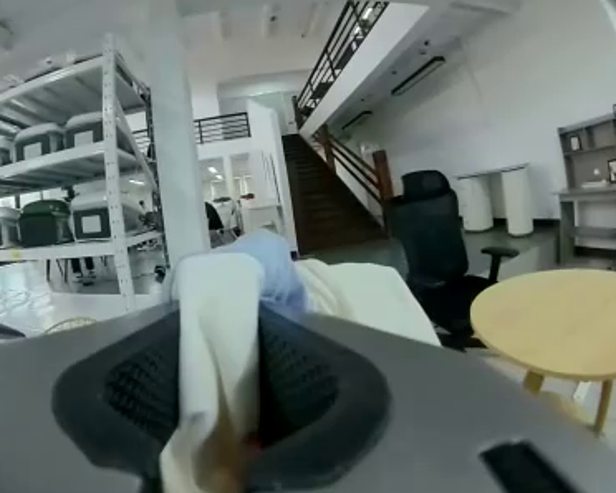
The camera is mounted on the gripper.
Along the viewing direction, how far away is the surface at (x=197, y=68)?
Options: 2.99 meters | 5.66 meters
5.66 meters
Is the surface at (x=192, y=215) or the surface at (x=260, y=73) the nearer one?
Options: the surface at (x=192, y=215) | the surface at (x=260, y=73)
the surface at (x=192, y=215)
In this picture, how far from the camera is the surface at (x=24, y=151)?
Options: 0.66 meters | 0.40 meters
0.66 meters
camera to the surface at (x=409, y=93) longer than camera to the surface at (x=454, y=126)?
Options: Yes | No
Yes
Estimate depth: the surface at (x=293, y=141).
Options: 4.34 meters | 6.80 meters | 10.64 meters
6.80 meters
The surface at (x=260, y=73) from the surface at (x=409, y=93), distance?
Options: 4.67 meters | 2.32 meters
4.67 meters
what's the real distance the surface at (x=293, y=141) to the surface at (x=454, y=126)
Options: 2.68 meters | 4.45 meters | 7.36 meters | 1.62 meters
4.45 meters
